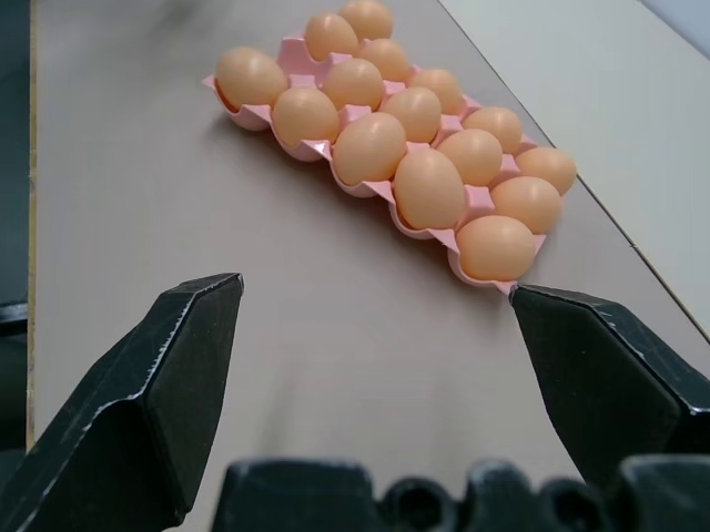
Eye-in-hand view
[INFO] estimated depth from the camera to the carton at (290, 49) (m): 0.324
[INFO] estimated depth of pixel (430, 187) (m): 0.236
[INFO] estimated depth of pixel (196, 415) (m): 0.071
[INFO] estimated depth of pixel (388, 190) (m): 0.248
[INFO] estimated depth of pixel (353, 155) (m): 0.246
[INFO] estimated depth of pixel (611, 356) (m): 0.068
